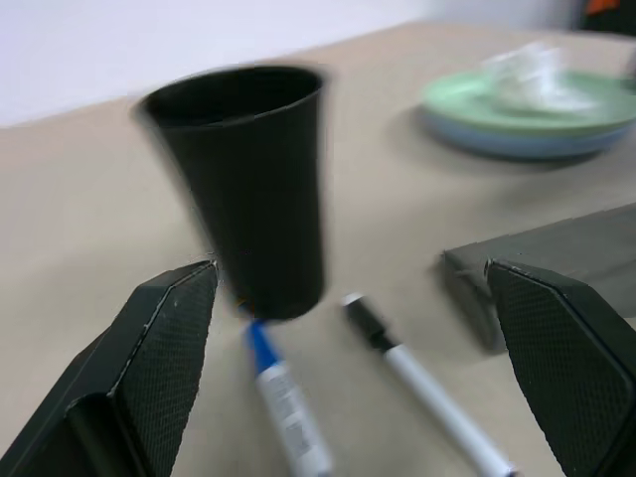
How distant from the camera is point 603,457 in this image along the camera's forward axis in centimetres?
6.1

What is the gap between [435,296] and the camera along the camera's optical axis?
0.216 meters

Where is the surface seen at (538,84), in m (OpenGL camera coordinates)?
(0.192, 0.138, -0.338)

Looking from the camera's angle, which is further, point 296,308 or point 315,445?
point 296,308

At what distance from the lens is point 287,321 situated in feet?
0.704

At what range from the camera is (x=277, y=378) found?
17.9 centimetres

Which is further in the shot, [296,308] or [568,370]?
[296,308]

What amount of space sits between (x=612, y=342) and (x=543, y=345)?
0.017 m

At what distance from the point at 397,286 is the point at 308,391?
0.081m

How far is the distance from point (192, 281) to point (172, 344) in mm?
16

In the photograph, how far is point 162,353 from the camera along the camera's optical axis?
69 millimetres

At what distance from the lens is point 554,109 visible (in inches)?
13.60

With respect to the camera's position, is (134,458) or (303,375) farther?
(303,375)

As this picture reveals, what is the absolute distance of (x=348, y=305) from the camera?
21.3 centimetres

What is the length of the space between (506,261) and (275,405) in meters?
0.119

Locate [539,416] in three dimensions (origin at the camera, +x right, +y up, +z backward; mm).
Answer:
(45, -36, -78)

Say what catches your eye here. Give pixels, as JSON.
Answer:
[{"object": "round light blue plate", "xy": [517, 142]}]

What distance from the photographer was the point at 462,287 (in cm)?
20.5
